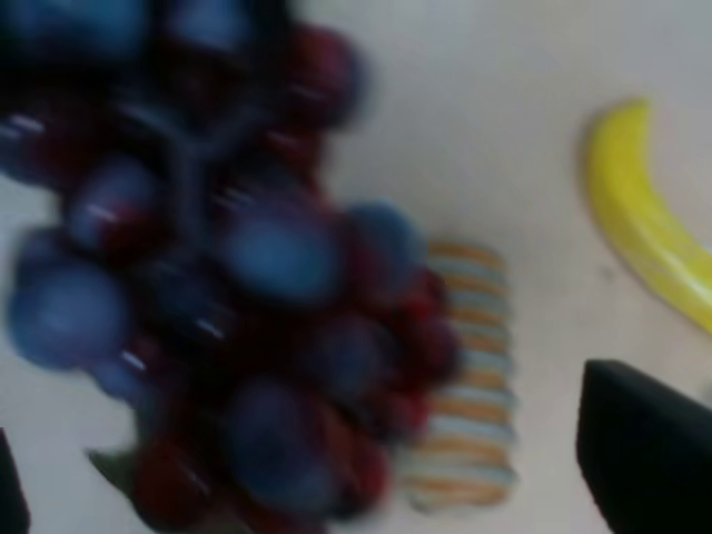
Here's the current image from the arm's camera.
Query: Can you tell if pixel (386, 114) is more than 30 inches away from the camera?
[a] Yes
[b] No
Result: b
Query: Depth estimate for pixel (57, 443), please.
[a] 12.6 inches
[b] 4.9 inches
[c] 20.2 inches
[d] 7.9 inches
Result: a
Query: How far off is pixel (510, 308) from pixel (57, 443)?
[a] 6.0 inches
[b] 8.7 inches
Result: b
